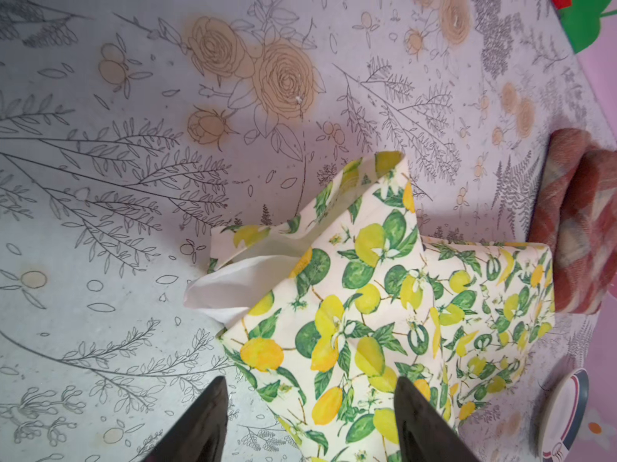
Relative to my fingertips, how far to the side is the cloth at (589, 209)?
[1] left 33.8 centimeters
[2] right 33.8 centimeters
2
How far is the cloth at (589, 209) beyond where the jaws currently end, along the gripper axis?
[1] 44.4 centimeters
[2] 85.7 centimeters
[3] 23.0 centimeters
3
